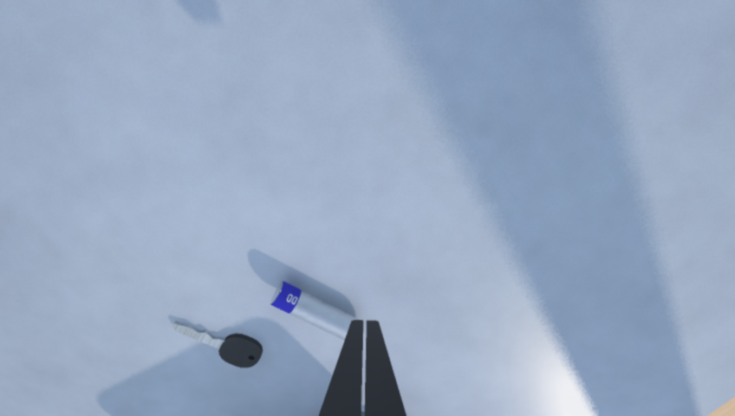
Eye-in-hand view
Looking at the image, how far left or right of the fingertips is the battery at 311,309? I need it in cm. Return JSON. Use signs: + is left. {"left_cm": 3.0}
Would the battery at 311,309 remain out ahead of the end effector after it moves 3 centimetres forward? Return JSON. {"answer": true}
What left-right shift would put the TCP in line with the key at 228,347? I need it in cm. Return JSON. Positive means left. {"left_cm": 8.4}
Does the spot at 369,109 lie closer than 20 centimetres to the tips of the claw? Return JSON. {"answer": true}
